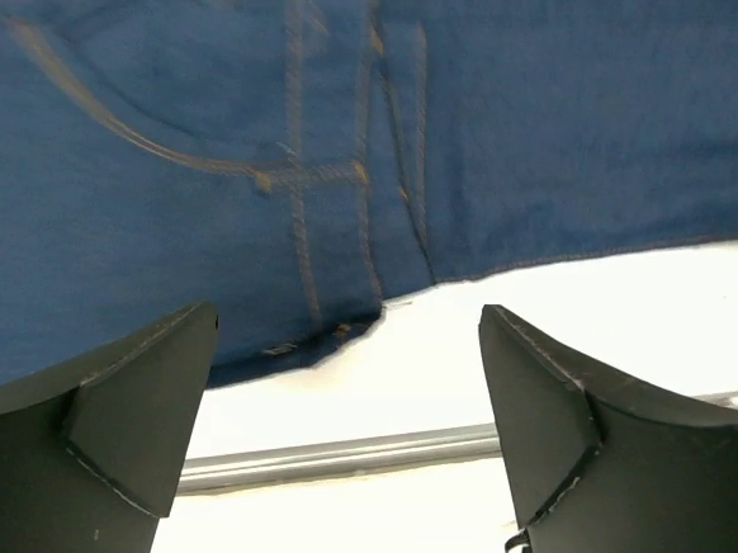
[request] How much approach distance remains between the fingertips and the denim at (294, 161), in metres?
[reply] Approx. 0.146 metres
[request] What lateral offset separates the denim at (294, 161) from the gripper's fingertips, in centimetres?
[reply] Left 3.6 centimetres
